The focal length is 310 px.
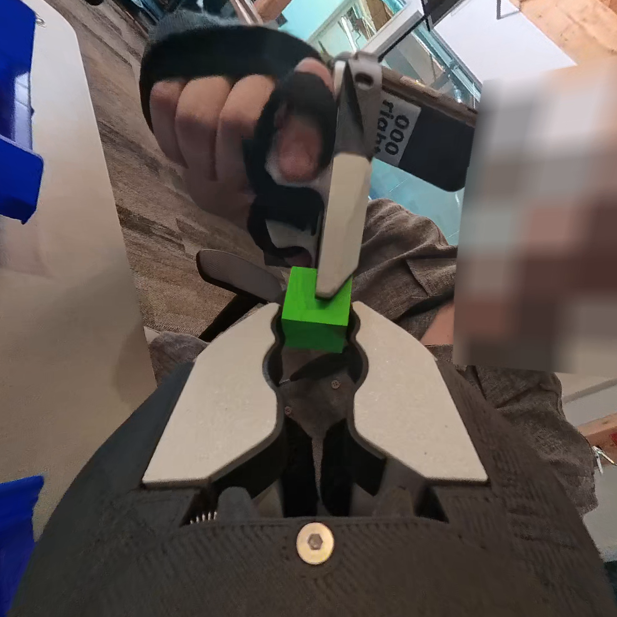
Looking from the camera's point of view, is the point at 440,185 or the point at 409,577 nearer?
the point at 409,577

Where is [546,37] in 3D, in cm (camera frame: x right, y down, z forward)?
(224.0, -250.4, 303.2)

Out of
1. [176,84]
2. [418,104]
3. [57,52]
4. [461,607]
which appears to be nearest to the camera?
[461,607]

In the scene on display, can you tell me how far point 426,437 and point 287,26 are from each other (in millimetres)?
5382

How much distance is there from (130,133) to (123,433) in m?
2.33

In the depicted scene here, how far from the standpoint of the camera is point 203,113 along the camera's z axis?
6.16 inches

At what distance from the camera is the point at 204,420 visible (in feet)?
0.24

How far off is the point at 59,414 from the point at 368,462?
0.28m

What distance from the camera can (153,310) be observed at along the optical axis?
1.34 metres

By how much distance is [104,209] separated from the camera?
1.320 feet

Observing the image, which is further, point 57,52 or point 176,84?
point 57,52

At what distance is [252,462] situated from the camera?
6.5 centimetres

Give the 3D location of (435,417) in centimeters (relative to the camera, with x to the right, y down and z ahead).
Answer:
(3.1, 2.7, 7.2)

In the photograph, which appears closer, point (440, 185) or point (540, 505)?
point (540, 505)

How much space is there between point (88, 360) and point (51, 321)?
0.04 meters

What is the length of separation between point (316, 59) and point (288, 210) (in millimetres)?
74

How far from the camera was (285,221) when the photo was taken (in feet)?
0.55

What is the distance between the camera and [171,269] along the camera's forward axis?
5.149 feet

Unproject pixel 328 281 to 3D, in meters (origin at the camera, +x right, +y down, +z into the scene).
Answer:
(0.008, -0.009, 0.115)

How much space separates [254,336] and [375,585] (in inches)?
2.95

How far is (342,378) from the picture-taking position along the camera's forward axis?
0.35 meters

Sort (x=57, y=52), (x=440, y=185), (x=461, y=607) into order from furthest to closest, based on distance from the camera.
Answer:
(x=57, y=52) → (x=440, y=185) → (x=461, y=607)

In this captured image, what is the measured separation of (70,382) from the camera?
263 mm
